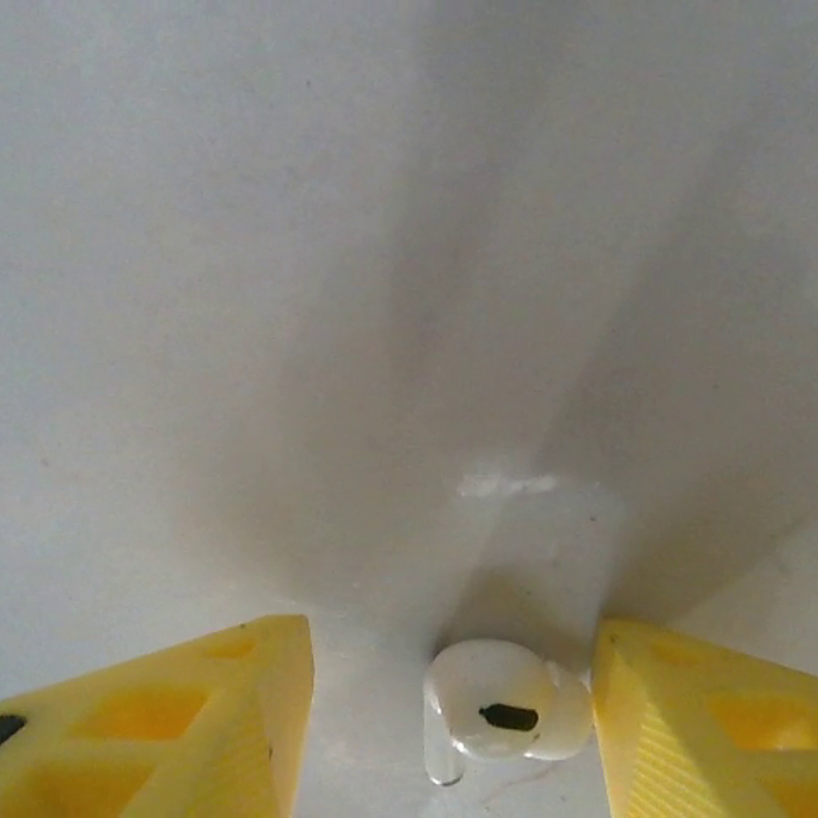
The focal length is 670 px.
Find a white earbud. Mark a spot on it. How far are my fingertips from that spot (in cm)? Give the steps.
Where the fingertips would meet: pixel (452, 648), depth ~ 9.4 cm
White earbud: pixel (498, 702), depth ~ 8.8 cm
Forward = object depth - fingertip depth = 8.8 - 9.4 = -0.6 cm
Right of the fingertips ~ 0.6 cm
Down from the fingertips ~ 0.5 cm
Straight-line distance = sqrt(forward**2 + right**2 + down**2) = sqrt((-0.6)**2 + 0.6**2 + 0.5**2) = 1.0 cm
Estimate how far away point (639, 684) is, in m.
0.07
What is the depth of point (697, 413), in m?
0.07
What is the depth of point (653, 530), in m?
0.08
